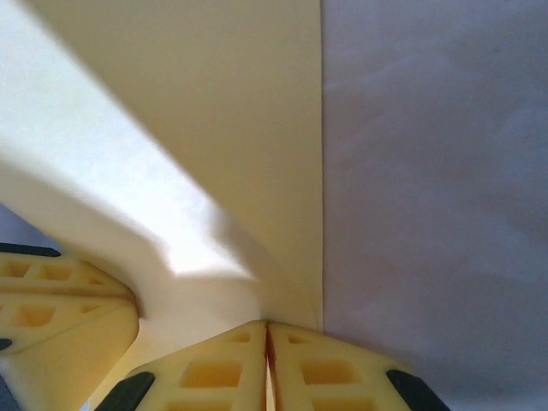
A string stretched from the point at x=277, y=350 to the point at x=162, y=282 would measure 50 millimeters.
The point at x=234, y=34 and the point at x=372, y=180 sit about 38 millimeters from each other.
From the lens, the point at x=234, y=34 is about 64 millimeters away.
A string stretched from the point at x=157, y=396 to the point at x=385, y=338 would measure 47 millimeters.
